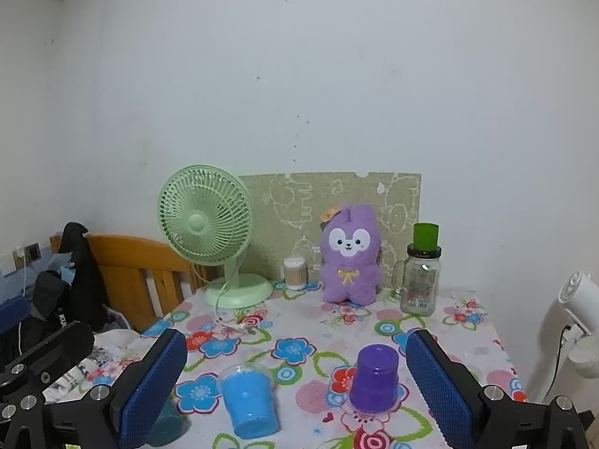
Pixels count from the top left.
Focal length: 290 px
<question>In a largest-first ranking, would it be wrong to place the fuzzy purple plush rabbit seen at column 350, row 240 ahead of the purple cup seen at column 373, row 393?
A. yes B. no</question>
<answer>B</answer>
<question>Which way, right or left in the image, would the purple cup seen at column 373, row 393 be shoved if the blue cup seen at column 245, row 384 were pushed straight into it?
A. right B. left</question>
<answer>A</answer>
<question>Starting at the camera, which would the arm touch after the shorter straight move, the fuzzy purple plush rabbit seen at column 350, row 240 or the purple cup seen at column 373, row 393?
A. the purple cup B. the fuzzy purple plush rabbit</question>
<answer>A</answer>
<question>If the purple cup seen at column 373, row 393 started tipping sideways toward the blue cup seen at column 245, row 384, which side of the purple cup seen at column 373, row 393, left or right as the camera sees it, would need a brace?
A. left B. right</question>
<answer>A</answer>
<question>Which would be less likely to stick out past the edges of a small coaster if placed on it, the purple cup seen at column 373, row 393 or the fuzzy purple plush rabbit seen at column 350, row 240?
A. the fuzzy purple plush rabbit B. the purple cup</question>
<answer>B</answer>
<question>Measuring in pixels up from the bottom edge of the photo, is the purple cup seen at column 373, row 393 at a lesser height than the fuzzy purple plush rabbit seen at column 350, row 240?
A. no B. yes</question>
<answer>B</answer>
